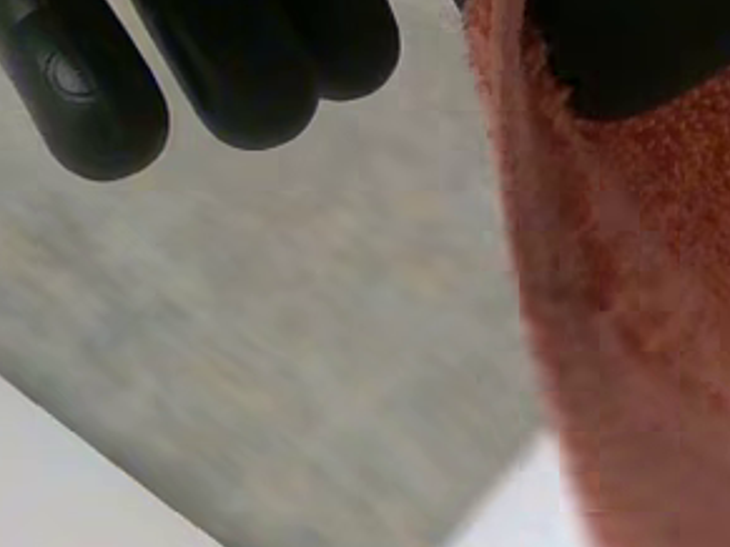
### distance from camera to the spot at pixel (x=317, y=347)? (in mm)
751 mm

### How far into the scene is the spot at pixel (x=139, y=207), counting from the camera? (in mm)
715 mm

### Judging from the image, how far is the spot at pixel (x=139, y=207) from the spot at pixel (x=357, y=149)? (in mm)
164 mm

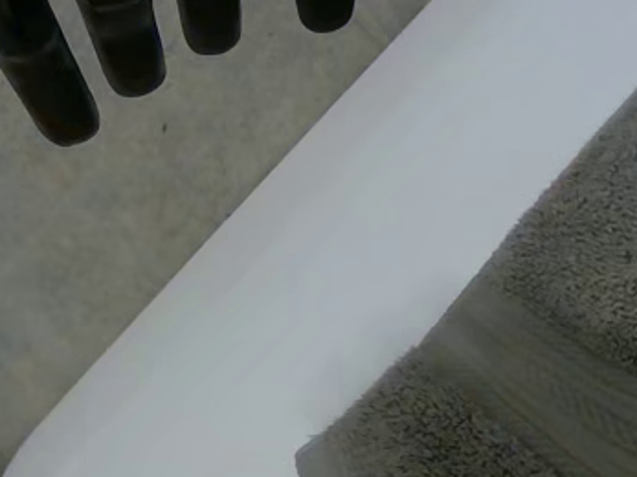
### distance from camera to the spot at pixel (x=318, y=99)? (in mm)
710 mm

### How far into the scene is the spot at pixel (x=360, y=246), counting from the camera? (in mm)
423 mm

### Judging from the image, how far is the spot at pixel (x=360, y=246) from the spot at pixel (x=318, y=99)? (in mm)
320 mm

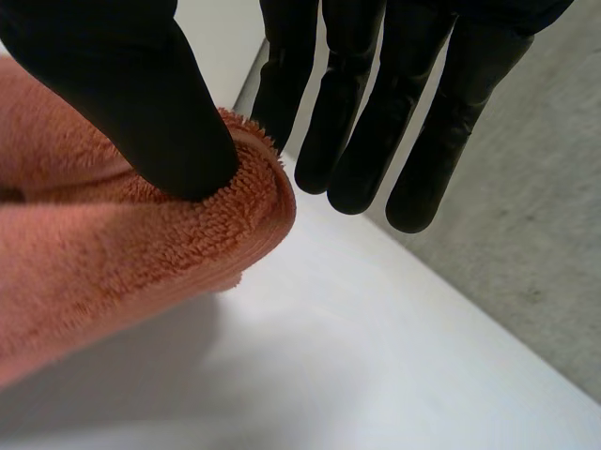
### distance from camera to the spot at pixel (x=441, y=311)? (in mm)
517 mm

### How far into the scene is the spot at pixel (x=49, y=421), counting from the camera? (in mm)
165 mm

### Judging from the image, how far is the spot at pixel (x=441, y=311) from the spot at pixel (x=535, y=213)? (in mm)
230 mm

